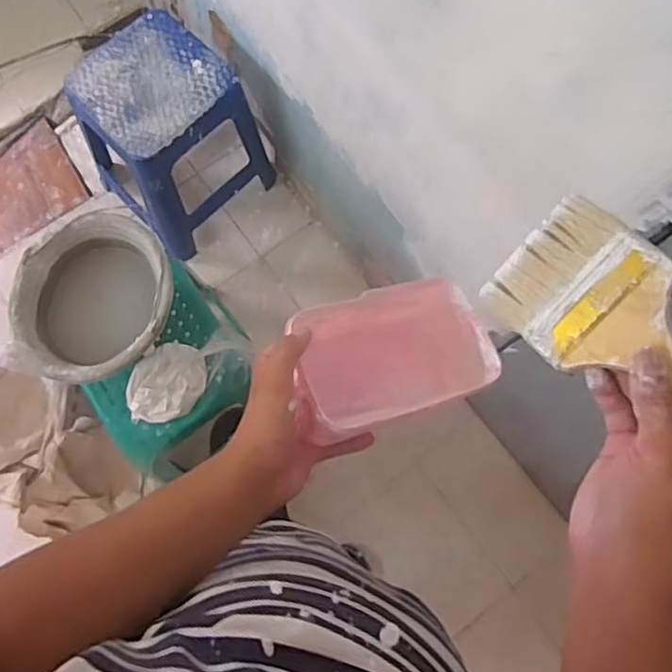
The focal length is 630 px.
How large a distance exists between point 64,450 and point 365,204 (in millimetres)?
736

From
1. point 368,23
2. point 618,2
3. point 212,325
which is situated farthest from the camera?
point 212,325

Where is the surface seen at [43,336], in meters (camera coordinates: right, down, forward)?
(-0.479, -0.004, 0.985)

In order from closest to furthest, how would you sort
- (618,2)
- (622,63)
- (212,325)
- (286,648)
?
(286,648)
(618,2)
(622,63)
(212,325)

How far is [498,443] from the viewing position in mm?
1511

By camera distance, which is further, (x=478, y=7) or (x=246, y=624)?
(x=478, y=7)

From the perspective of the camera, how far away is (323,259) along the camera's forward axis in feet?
5.363

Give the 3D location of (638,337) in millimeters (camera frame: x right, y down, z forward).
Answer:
(175, -5, 404)

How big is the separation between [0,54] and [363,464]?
158.3 cm

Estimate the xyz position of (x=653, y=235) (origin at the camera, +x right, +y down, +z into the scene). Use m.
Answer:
(0.301, -0.106, 0.642)

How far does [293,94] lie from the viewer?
1.203m

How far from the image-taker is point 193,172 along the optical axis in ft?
5.395

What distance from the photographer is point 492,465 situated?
150.9 centimetres

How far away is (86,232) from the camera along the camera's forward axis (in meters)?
0.956

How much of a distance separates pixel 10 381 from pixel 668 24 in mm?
1251

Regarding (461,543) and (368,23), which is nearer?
(368,23)

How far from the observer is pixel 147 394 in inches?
40.37

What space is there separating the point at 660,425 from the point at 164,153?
1.037m

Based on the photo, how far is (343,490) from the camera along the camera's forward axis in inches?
59.57

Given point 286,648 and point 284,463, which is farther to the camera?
point 284,463

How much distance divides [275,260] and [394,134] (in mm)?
699

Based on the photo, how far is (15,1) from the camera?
5.498 ft

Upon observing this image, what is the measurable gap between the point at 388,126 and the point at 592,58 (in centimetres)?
45.0
